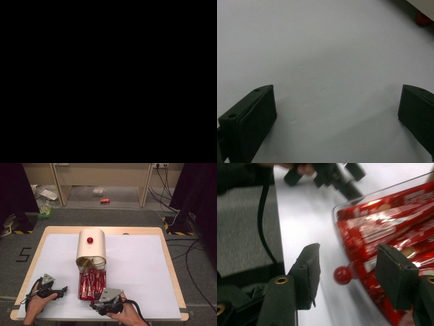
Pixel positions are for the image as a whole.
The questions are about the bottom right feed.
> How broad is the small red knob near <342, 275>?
Width-wise, the small red knob near <342, 275> comes in at 1.6 centimeters.
